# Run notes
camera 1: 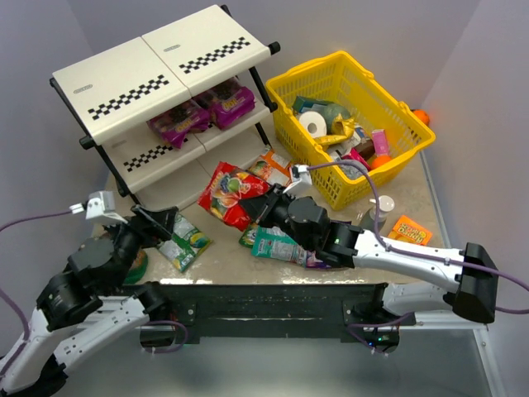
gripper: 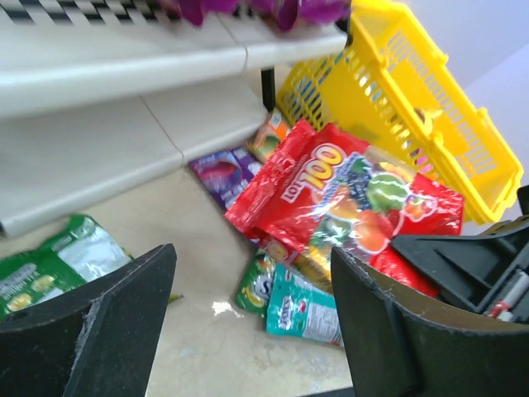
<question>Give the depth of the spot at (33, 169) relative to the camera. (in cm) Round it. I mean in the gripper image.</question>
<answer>35</answer>
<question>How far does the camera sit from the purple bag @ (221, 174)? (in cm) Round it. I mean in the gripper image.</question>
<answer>50</answer>
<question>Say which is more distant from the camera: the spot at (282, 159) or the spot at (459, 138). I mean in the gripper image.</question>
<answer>spot at (459, 138)</answer>
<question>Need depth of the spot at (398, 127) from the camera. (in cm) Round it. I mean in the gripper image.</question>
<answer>51</answer>
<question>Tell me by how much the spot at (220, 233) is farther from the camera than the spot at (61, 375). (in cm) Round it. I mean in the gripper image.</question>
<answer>42</answer>
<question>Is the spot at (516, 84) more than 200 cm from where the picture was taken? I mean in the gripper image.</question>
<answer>no</answer>
